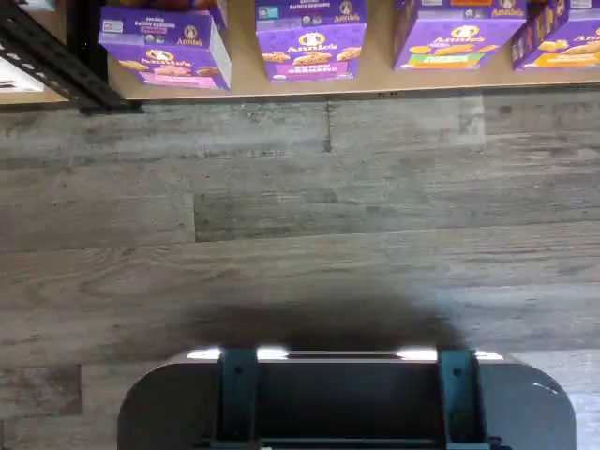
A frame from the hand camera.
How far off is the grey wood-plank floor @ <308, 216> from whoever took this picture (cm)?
Around 96.4 cm.
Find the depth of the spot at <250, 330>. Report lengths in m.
Around 0.956 m.
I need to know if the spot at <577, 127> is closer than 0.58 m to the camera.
No.
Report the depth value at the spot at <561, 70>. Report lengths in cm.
Around 90.3 cm.
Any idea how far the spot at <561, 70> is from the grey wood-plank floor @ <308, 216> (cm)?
Around 46.4 cm.
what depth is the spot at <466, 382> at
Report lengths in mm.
Around 591 mm.
